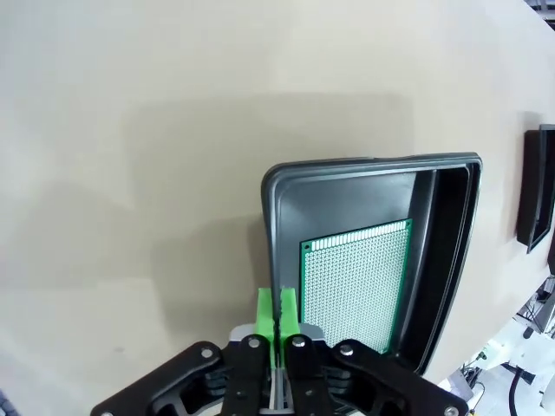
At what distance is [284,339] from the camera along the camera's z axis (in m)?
0.122

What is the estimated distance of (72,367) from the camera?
0.153 metres

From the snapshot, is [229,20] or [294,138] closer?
[229,20]

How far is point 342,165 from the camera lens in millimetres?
122

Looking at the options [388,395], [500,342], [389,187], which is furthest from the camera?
[500,342]

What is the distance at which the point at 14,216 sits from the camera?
122 millimetres

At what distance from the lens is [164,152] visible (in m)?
0.152

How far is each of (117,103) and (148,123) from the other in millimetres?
20

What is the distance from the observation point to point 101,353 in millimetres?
161

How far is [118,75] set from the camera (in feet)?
0.428

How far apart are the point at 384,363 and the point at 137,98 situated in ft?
0.528

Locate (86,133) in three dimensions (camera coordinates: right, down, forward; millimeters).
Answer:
(-95, -39, 131)

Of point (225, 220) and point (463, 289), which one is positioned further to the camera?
point (463, 289)

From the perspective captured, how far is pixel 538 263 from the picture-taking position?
0.504 metres

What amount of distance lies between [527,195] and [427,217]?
11.90 inches

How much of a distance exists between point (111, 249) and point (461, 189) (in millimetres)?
204

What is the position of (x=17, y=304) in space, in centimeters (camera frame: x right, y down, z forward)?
(-15.2, 5.4, 13.0)

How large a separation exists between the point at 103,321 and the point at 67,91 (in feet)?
0.425

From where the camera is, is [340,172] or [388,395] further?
[340,172]

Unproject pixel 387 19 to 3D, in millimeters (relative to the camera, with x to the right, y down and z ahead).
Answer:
(80, -141, 188)

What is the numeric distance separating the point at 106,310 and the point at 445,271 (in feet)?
0.705

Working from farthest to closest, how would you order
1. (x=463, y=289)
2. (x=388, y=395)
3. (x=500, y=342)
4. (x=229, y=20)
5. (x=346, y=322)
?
(x=500, y=342) > (x=463, y=289) > (x=346, y=322) > (x=229, y=20) > (x=388, y=395)

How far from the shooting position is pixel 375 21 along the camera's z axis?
7.27 inches
